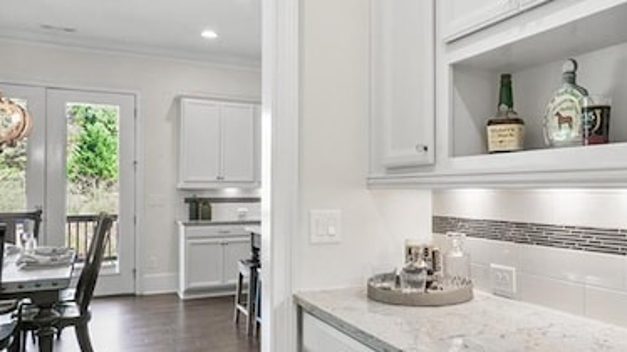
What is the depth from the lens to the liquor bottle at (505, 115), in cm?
163.4
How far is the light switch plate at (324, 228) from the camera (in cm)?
201.2
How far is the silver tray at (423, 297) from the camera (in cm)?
179.5
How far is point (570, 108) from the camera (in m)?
1.420
